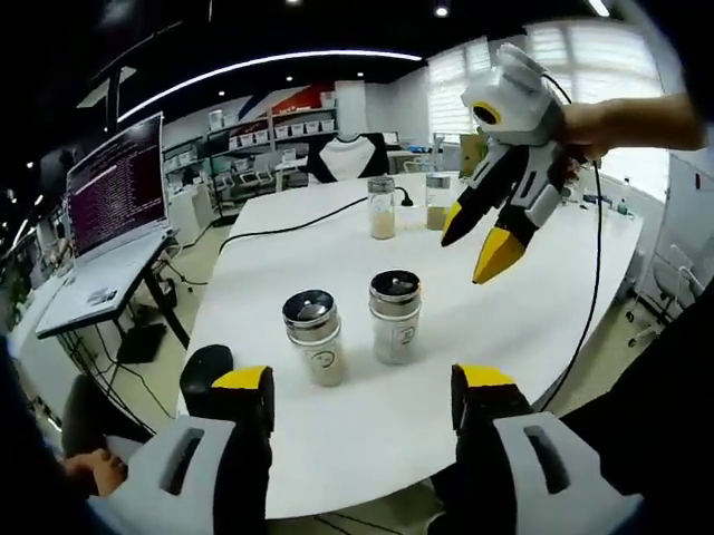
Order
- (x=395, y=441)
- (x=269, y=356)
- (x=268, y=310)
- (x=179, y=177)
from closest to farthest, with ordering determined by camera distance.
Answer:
(x=395, y=441), (x=269, y=356), (x=268, y=310), (x=179, y=177)

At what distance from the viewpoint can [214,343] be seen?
253 millimetres

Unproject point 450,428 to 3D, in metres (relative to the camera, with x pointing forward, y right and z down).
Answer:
(0.157, 0.073, 0.140)

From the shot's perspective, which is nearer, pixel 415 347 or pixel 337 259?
pixel 415 347

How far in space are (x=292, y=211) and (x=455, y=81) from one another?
376.0 cm

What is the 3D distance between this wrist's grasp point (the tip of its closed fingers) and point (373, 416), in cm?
10.0

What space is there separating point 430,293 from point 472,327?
0.278ft

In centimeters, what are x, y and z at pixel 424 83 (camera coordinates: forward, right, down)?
(335.1, 112.7, -345.7)

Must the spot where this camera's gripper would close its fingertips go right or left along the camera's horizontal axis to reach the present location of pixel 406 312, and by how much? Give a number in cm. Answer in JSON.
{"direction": "right", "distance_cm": 3.7}

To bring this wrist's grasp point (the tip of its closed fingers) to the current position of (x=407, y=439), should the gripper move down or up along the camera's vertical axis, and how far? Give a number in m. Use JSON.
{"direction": "down", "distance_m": 0.095}

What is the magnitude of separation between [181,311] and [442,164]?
325.5cm

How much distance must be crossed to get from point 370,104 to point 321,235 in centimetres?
537.1

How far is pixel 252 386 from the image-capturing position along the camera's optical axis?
0.268ft

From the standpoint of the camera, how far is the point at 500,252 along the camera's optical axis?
0.156 metres

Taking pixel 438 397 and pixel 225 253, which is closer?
pixel 438 397

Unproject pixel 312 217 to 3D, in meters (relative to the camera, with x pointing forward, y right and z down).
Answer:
(0.663, -0.151, -0.139)

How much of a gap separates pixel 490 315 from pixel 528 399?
5.11 inches

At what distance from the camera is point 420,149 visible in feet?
10.943

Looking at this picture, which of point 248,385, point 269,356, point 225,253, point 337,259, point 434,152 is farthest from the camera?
point 434,152

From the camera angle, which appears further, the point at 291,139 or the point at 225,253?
the point at 291,139

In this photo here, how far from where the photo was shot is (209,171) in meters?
2.788

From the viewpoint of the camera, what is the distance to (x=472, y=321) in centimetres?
26.9

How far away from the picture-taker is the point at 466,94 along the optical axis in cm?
14.5

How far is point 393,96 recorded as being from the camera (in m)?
4.448

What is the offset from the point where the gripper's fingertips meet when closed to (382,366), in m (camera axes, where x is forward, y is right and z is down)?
(0.103, 0.020, 0.054)

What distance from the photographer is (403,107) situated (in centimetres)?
424.3

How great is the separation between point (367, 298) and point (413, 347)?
11.7cm
